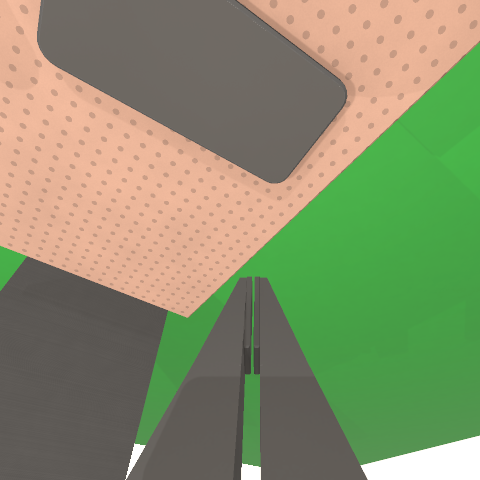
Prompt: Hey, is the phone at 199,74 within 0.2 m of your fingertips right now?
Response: Yes.

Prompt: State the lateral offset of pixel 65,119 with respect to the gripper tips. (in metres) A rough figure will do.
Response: 0.12 m left.

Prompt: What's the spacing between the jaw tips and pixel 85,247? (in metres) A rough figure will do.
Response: 0.20 m.

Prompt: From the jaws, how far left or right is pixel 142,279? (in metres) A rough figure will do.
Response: 0.11 m left.

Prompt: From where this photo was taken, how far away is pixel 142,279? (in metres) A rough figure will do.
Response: 0.29 m.

